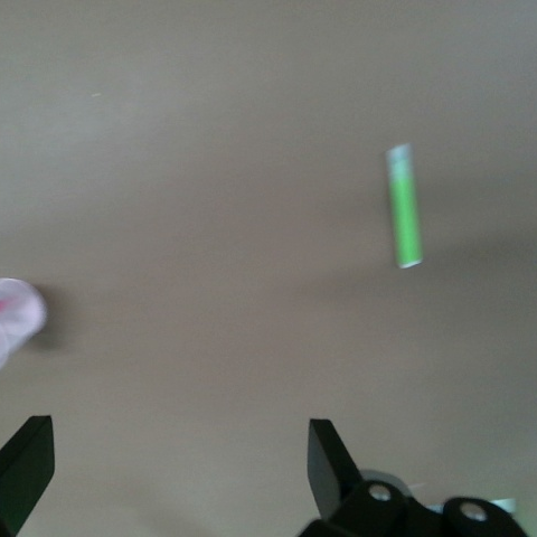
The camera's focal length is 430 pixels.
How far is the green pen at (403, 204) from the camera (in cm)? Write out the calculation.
Real size ≈ 13.5 cm
Edge pixels: (398, 145), (410, 266)
Size in the image = √((410 - 398)² + (266 - 145)²) = 122 px
Depth = focal length × real size / size in the image = 430 × 13.5 / 122 = 47.6 cm
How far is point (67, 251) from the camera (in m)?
0.538
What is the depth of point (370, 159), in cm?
46.4
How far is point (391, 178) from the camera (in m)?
0.467
